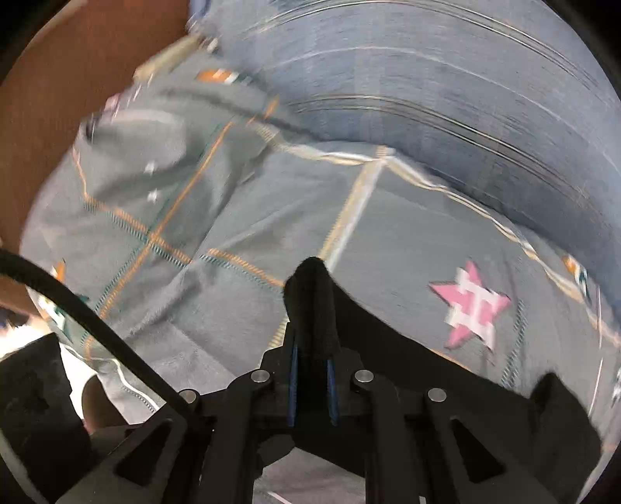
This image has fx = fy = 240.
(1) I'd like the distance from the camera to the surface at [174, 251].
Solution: ~0.237 metres
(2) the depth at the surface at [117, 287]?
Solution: ~0.206 metres
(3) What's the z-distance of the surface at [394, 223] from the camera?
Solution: ~0.242 metres
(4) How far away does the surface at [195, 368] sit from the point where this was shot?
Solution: ~0.210 metres
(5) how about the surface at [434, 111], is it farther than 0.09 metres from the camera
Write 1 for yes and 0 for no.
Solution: 1
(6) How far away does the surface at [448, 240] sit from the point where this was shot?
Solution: ~0.227 metres
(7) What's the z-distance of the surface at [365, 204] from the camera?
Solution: ~0.255 metres
